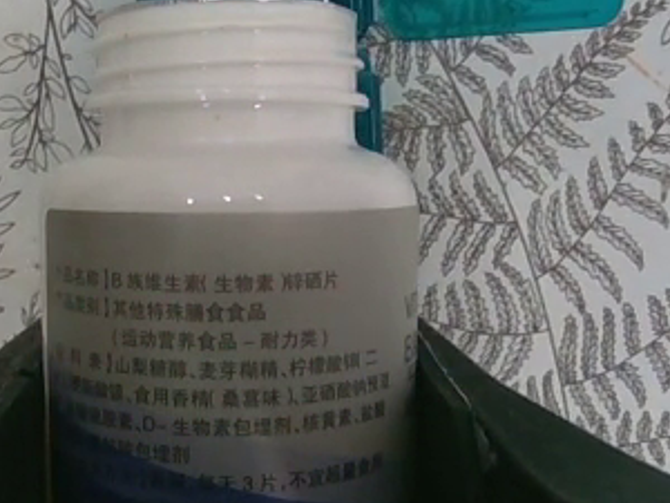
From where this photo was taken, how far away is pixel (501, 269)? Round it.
approx. 7 inches
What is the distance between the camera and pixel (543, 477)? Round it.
approx. 3 inches
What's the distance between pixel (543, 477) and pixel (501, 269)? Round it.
approx. 4 inches
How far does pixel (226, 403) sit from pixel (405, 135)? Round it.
approx. 4 inches
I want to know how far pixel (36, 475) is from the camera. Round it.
approx. 4 inches
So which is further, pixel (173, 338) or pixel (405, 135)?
pixel (405, 135)
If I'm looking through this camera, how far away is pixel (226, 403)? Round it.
approx. 4 inches
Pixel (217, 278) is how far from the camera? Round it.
approx. 4 inches
